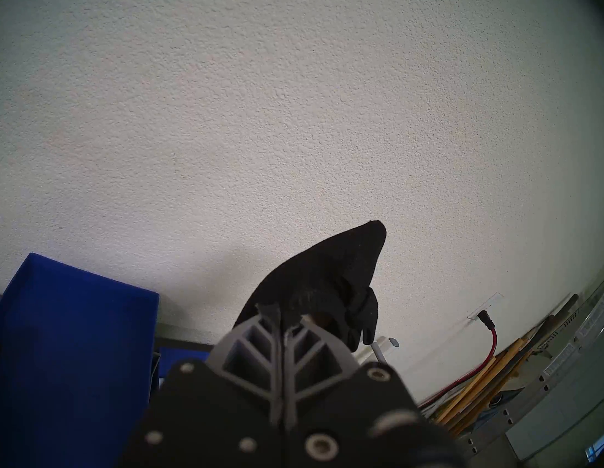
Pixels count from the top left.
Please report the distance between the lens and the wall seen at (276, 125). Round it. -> 0.27 m
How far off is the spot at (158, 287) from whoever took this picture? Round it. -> 0.35 m
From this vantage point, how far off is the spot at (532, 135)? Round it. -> 0.38 m
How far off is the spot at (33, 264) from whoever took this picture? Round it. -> 0.26 m
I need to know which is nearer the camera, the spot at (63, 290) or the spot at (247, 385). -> the spot at (247, 385)
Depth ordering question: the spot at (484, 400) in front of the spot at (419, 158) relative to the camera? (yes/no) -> no
